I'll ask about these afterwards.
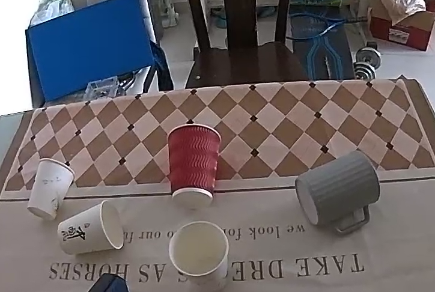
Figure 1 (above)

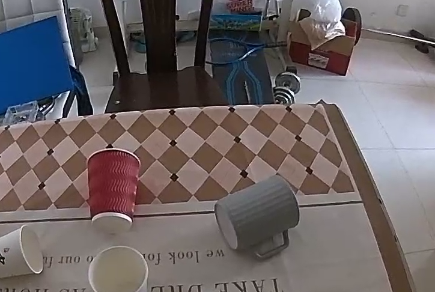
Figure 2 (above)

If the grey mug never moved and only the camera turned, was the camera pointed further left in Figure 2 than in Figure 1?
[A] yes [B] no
[B] no
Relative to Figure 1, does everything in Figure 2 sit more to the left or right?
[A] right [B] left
[B] left
